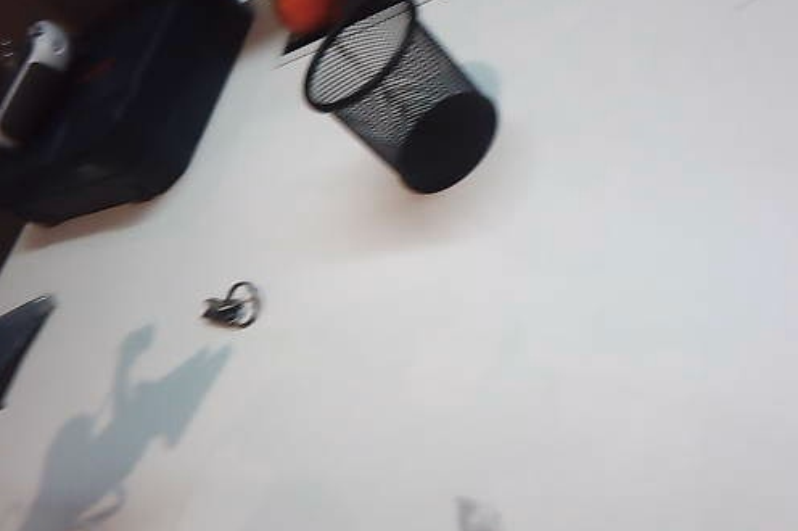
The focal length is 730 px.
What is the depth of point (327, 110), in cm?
44.1
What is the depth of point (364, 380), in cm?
44.5
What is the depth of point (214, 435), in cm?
51.7
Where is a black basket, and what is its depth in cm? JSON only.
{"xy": [382, 74], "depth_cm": 41.8}
